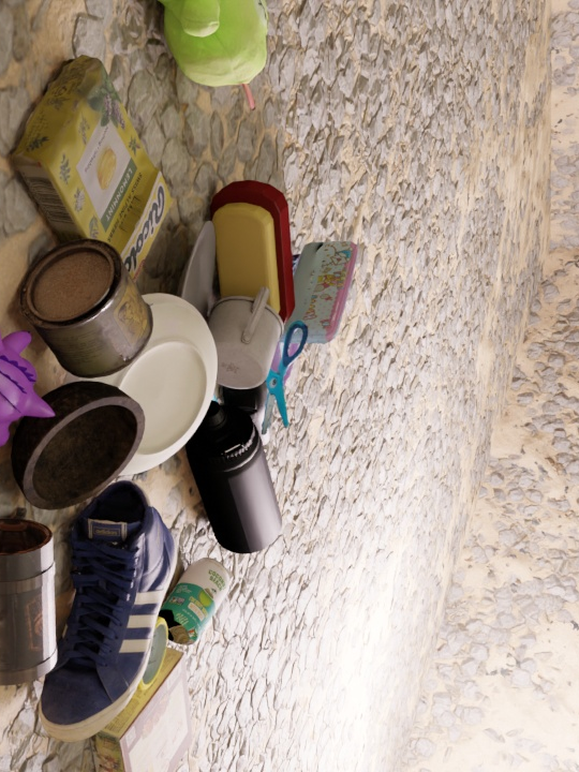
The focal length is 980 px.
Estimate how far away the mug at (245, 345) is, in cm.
106.6
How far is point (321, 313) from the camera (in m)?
1.178
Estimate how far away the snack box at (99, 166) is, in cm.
82.8
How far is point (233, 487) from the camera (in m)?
1.091
